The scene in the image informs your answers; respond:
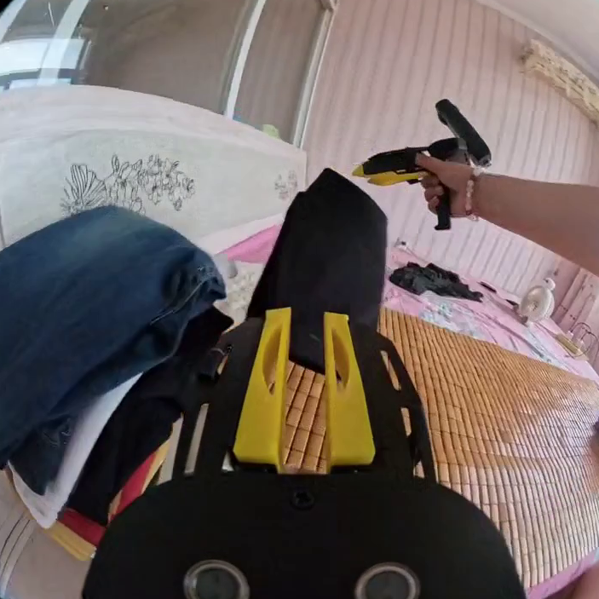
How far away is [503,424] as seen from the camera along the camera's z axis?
0.47m

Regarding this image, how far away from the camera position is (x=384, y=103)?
60.99 inches

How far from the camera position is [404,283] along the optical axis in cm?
121.1

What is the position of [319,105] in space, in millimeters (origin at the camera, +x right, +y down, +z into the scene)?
(157, -1715, 1716)

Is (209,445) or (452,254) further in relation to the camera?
(452,254)

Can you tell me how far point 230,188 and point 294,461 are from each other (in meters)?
1.14

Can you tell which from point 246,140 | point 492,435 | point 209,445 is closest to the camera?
point 209,445

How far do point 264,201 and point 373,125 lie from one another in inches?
47.81

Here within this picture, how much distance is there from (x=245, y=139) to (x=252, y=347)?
129.8 centimetres

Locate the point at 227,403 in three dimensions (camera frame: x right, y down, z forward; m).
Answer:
(-0.024, 0.034, 0.073)

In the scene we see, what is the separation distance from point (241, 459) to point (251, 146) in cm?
140.0

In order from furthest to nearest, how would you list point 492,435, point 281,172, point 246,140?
1. point 281,172
2. point 246,140
3. point 492,435

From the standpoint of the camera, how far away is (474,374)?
0.66 m

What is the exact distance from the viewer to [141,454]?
0.23 m

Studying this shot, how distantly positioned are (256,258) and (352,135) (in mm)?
1491

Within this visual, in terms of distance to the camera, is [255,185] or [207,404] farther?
[255,185]

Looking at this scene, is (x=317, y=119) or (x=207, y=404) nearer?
(x=207, y=404)

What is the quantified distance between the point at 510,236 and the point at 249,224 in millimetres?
2254

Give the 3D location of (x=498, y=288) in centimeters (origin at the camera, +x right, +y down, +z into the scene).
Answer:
(181.9, -12.1, 174.3)

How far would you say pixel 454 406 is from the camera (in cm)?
53.2

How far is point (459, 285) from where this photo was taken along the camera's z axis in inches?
53.26

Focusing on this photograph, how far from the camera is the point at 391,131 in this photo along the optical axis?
1644 mm

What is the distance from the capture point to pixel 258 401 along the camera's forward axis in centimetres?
7.4
